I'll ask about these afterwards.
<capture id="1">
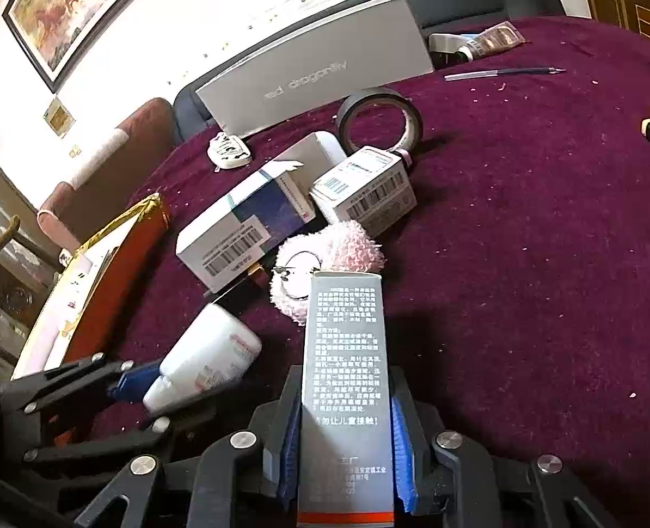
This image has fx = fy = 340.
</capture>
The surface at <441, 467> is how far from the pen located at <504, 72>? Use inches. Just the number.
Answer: 13.5
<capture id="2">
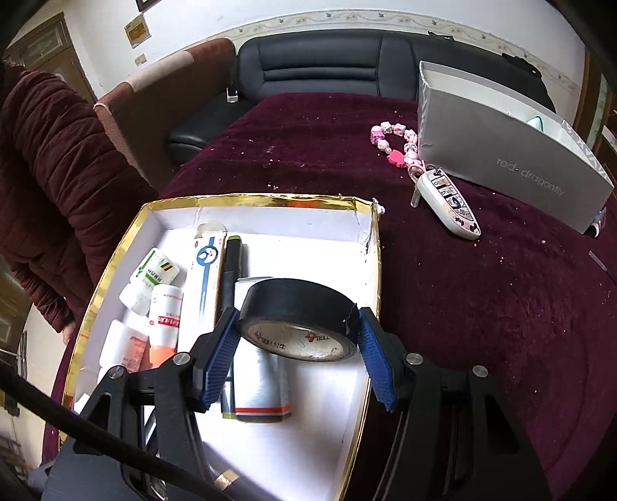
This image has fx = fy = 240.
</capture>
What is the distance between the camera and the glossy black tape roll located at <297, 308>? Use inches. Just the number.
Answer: 3.7
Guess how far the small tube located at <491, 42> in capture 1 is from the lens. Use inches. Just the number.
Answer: 11.7
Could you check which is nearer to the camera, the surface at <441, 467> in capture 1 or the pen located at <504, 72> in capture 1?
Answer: surface at <441, 467> in capture 1
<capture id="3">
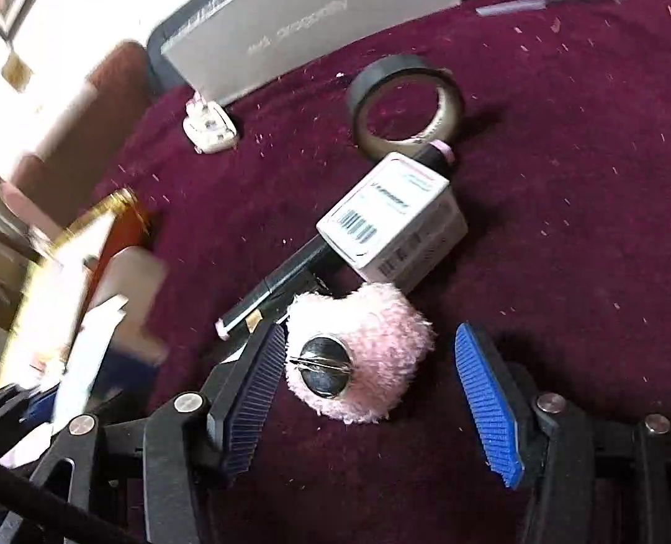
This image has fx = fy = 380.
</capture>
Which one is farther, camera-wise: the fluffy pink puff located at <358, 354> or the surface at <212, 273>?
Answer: surface at <212, 273>
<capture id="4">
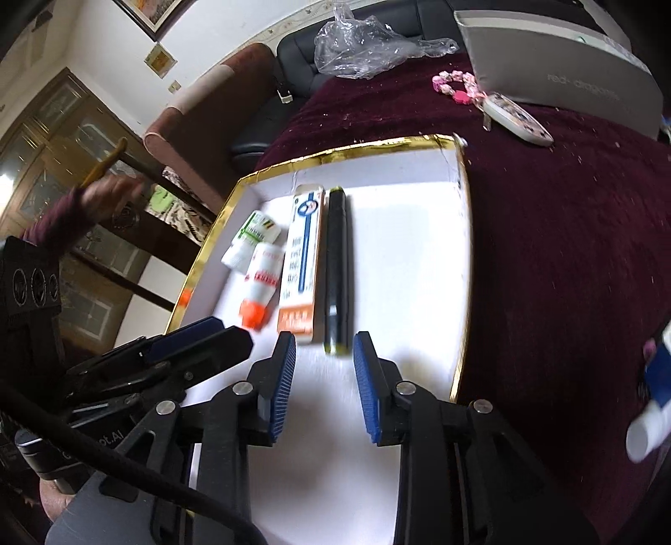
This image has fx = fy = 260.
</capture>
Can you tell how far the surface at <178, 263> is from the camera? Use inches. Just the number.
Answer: 30.2
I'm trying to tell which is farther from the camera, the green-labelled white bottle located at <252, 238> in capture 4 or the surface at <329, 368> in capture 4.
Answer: green-labelled white bottle located at <252, 238> in capture 4
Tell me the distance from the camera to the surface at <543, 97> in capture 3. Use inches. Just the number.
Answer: 6.5
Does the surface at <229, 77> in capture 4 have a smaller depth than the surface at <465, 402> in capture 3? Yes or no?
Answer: No
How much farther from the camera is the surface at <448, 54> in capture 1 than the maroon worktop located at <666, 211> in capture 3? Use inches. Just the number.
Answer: 8.1
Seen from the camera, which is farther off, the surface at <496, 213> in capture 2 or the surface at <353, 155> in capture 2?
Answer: surface at <353, 155> in capture 2
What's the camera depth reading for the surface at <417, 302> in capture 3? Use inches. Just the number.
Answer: 6.1
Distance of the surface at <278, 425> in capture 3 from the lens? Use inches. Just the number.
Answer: 6.3
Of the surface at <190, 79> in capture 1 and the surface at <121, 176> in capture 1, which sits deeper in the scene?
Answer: surface at <190, 79> in capture 1
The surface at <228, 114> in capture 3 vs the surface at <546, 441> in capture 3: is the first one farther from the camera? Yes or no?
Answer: Yes
